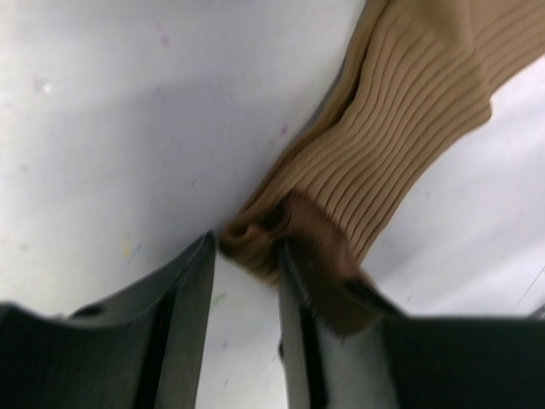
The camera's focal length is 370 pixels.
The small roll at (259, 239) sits 14.7 centimeters from the camera.
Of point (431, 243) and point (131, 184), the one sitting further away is point (431, 243).
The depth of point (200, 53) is 11.7 centimeters.
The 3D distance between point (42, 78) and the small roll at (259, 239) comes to 9.0 centimeters.
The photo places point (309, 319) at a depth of 7.2 centimeters.
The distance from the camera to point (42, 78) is 10.0 centimeters.
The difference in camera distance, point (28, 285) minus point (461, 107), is -4.8 centimeters.
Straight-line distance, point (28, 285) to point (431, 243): 21.1 centimeters.
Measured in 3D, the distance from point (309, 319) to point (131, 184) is 8.2 centimeters.
